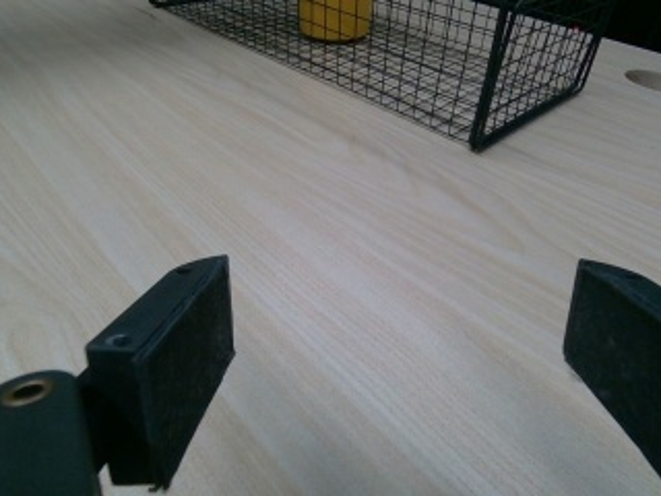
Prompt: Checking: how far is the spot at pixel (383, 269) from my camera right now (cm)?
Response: Somewhere near 17.9 cm.

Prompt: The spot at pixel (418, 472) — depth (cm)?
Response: That's 12.1 cm.

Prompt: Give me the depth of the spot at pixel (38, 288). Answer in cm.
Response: The camera is 16.9 cm from the spot at pixel (38, 288).

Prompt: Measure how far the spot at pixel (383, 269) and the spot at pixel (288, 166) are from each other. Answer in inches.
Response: Roughly 3.4 in.

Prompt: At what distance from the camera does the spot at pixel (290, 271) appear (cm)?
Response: Around 17.8 cm.

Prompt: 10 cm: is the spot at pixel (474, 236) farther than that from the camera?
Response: Yes.

